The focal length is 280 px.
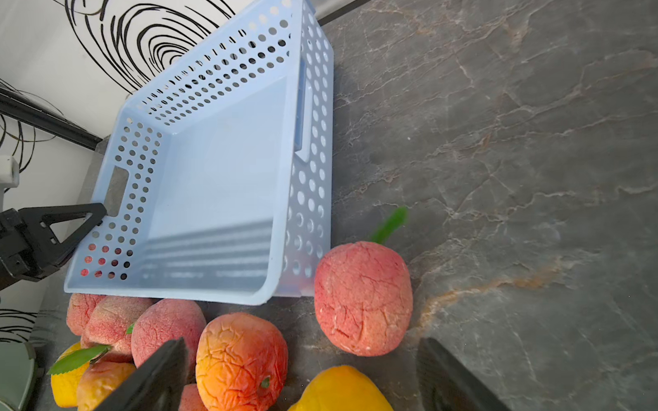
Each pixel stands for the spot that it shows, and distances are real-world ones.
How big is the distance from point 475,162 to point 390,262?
9.6 centimetres

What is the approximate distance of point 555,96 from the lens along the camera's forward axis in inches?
7.61

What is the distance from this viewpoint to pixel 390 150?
239 millimetres

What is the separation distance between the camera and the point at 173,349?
0.083 meters

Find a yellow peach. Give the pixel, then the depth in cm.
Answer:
[342,406], 15.2 cm

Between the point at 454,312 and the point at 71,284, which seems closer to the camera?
the point at 454,312

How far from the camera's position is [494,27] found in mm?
226

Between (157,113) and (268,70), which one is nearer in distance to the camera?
(268,70)

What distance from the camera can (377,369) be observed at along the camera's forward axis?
0.652ft

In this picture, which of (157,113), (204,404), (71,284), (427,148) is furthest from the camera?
(157,113)

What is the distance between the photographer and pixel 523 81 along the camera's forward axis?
0.205 metres

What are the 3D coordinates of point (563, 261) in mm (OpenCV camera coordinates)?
(129, 29, 170)

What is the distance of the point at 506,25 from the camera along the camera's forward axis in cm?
22.2

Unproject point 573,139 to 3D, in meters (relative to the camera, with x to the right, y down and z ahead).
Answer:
(0.147, -0.038, 0.183)

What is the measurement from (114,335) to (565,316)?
1.187ft

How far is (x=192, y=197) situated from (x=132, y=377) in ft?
1.052

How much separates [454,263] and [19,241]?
389 millimetres

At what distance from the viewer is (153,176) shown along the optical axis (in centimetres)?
39.4
